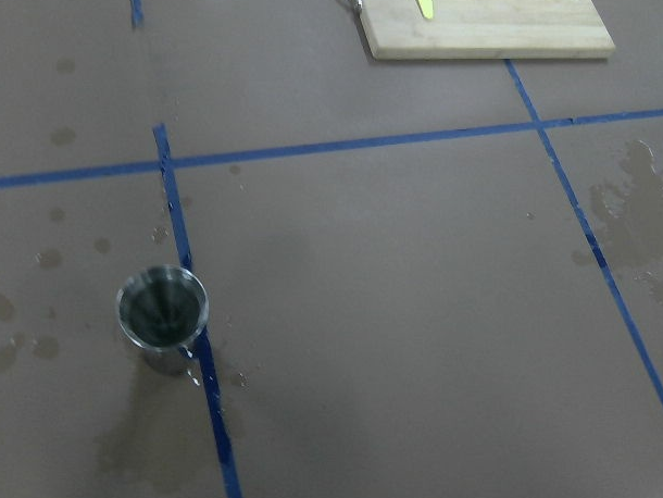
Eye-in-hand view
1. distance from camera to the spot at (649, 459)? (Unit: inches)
17.5
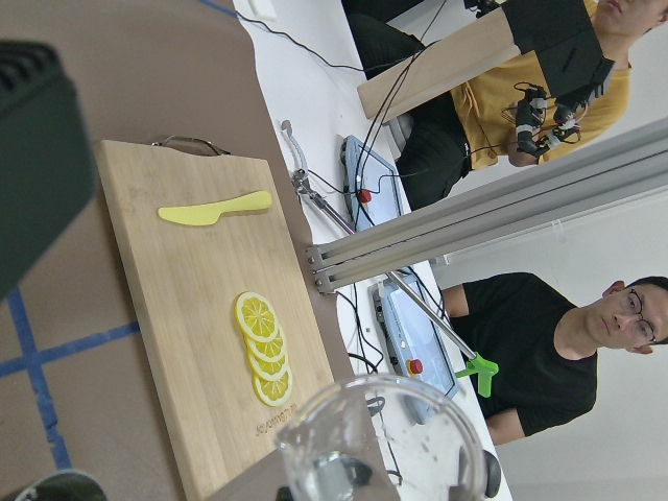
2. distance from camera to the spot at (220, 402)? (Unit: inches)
18.0
